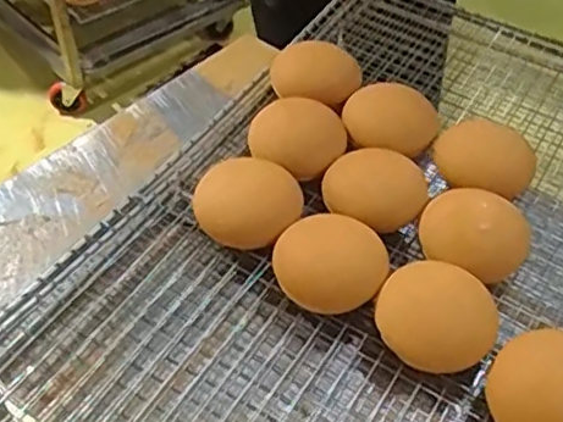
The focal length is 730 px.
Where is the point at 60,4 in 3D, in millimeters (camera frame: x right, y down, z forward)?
(-543, -509, 1800)

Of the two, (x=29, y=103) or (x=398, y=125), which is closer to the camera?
(x=398, y=125)

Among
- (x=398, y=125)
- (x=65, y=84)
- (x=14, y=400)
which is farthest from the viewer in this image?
(x=65, y=84)

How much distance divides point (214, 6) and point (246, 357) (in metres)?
1.684

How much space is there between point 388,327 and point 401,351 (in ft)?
0.072

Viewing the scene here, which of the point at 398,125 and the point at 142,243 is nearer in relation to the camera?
the point at 142,243

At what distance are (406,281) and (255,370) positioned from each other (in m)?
0.146

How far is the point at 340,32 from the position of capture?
0.907m

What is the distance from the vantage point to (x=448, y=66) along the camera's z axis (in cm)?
86.1

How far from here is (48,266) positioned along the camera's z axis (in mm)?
682

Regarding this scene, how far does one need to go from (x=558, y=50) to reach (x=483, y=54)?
3.57 inches

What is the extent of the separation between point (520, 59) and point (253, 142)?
1.189 feet

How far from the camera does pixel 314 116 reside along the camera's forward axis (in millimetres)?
745

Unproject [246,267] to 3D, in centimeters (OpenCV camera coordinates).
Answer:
(-3.2, 5.2, 66.3)

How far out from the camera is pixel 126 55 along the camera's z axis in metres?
2.075

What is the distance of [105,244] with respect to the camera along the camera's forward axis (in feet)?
2.234

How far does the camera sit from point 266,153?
2.379 ft

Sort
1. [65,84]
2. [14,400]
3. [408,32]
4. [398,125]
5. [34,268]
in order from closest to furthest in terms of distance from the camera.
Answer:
[14,400] → [34,268] → [398,125] → [408,32] → [65,84]

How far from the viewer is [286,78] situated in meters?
0.790

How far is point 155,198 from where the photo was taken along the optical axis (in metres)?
0.721

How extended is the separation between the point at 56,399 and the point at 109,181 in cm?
24.9

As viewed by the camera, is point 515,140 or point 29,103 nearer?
point 515,140

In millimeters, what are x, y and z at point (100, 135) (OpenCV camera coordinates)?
(-196, -82, 795)
